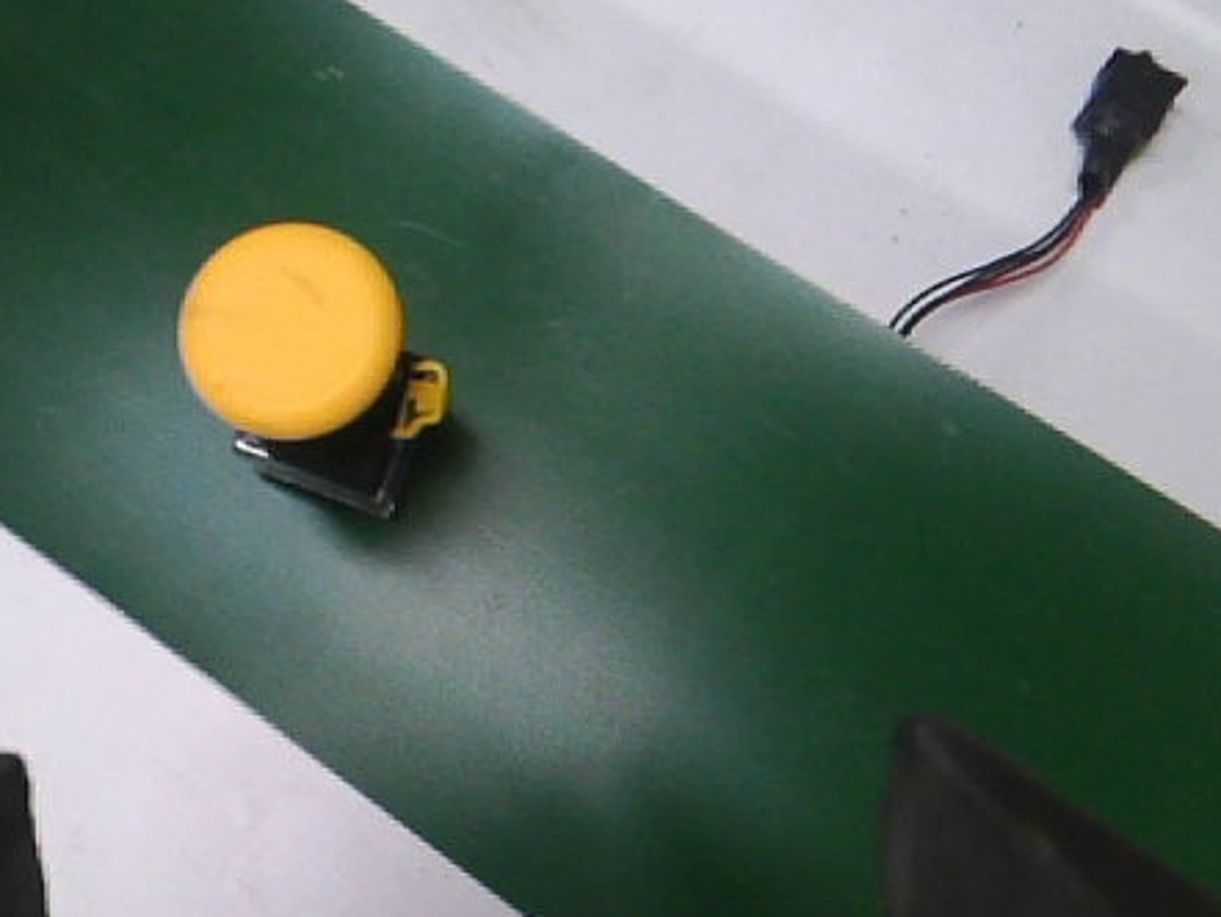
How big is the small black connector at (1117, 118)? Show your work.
Actual size ≈ 3.8 cm
Endpoints: (1078, 184), (1153, 59)
Size in pixels = √((1153 - 1078)² + (184 - 59)²) = 146 px
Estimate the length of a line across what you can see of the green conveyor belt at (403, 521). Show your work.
Actual size ≈ 14.3 cm
Endpoints: (278, 723), (621, 172)
Size in pixels = √((621 - 278)² + (723 - 172)²) = 649 px
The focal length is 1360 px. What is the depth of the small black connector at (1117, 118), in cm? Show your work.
Depth = focal length × actual size / size in pixels = 1360 × 3.8 / 146 = 35.4 cm
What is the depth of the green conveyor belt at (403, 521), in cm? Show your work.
Depth = focal length × actual size / size in pixels = 1360 × 14.3 / 649 = 30.0 cm
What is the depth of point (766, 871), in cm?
27.2
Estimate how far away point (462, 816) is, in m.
0.277
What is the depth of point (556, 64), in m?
0.386
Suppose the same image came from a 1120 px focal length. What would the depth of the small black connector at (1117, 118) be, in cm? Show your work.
Depth = focal length × actual size / size in pixels = 1120 × 3.8 / 146 = 29.2 cm
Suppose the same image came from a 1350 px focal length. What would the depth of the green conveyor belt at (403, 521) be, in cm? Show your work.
Depth = focal length × actual size / size in pixels = 1350 × 14.3 / 649 = 29.7 cm
